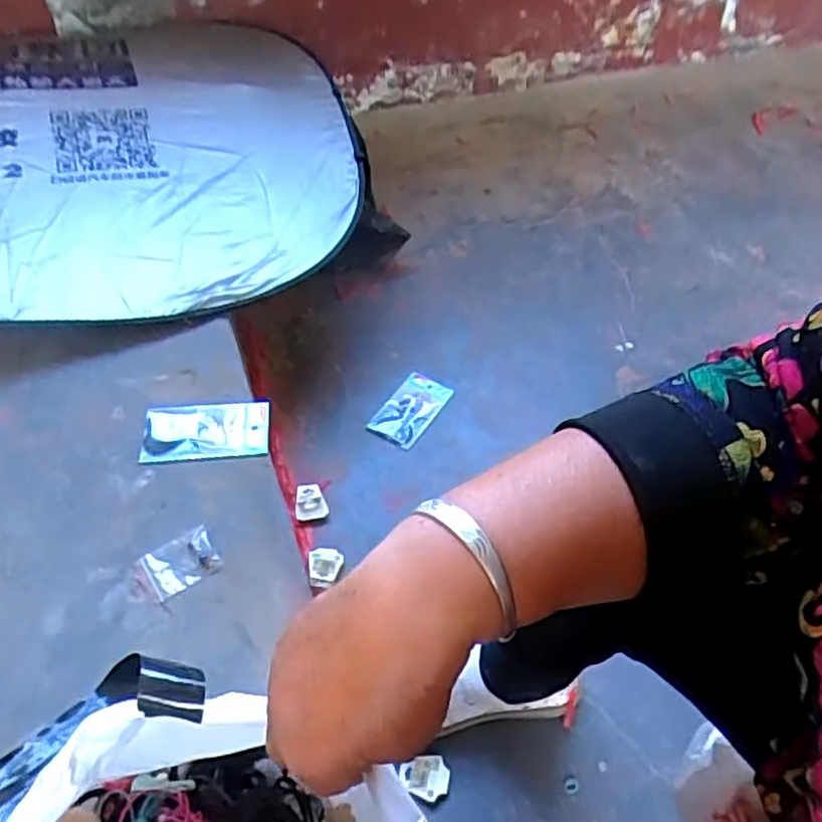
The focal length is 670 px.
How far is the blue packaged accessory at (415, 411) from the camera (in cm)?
103.3
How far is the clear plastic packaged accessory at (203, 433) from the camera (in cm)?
74.5
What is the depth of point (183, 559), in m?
0.636
